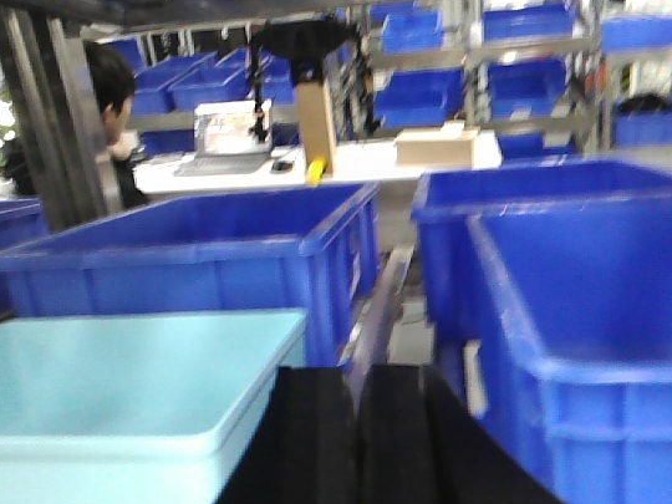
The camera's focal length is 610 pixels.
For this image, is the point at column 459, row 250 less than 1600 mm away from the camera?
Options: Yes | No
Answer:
Yes
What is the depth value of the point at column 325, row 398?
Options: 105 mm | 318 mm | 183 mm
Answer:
105 mm
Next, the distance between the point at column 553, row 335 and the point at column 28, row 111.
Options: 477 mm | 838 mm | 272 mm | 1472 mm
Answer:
838 mm
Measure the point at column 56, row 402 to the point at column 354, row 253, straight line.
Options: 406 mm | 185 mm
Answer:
406 mm
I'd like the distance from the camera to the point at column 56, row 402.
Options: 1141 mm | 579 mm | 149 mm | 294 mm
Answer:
579 mm
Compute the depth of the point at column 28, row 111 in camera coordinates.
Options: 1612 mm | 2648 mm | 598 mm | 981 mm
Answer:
981 mm
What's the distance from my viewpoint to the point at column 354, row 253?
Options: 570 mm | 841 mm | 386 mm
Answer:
841 mm
